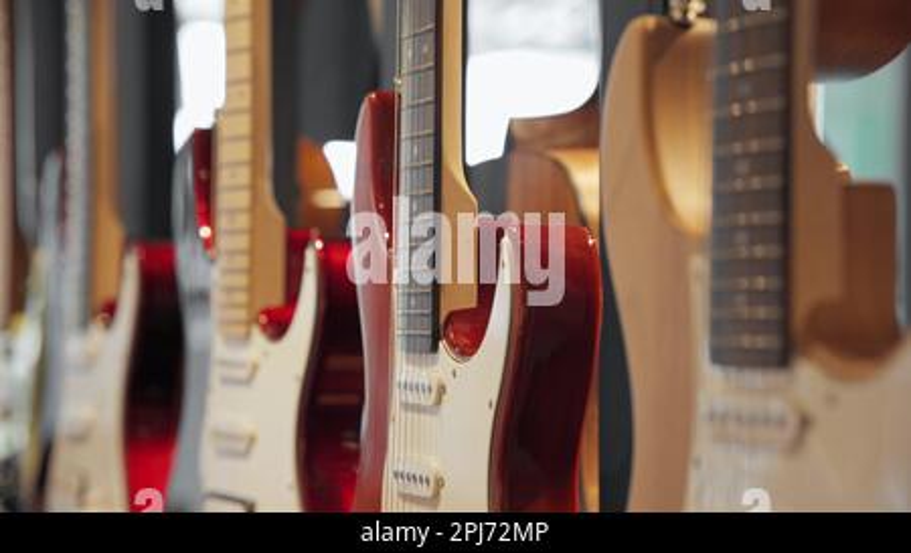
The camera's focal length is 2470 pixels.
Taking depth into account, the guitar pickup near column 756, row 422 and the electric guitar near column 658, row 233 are 0.5 feet apart.
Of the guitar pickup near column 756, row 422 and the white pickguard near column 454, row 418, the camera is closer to the guitar pickup.
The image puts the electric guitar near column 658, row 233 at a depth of 5.2 feet.
